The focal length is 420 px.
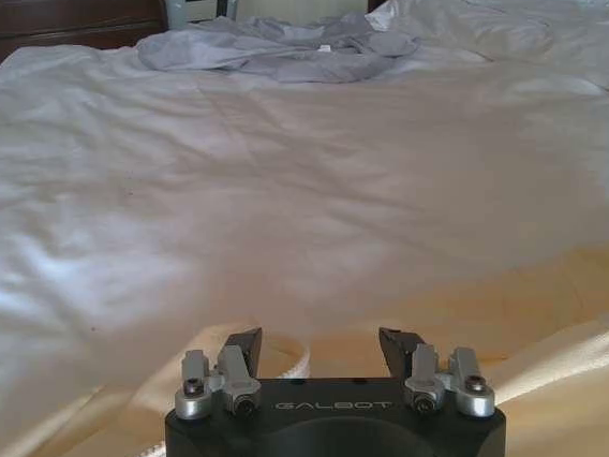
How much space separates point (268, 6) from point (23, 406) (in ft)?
10.892

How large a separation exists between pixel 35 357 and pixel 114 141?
0.394 metres

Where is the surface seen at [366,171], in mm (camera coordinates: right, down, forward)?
(72, -67, 502)

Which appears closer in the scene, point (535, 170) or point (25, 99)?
point (535, 170)

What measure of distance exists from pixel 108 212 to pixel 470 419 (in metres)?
0.396

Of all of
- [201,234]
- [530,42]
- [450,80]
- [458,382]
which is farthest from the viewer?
[530,42]

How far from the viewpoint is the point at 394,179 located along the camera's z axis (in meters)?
0.487

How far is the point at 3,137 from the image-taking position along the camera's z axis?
635 mm

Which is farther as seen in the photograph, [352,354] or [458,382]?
[352,354]

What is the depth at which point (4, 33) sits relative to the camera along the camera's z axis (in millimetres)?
2230

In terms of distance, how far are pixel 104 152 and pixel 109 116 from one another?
0.166 meters

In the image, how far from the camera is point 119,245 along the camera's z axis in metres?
0.383

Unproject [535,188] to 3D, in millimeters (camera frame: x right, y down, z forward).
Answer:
(254, -44, 469)

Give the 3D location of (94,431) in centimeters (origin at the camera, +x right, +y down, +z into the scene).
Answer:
(-12.7, 12.3, 24.7)

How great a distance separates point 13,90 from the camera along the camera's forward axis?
0.848m

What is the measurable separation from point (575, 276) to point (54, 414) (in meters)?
0.402

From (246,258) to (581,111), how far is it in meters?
0.553

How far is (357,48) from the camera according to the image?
0.865 m

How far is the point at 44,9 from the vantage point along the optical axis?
2.251 m

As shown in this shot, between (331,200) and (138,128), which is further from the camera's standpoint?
(138,128)

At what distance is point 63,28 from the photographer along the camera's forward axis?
2325mm

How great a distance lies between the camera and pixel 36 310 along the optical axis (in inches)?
12.91

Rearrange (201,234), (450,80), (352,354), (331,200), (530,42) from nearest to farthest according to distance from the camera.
(352,354), (201,234), (331,200), (450,80), (530,42)
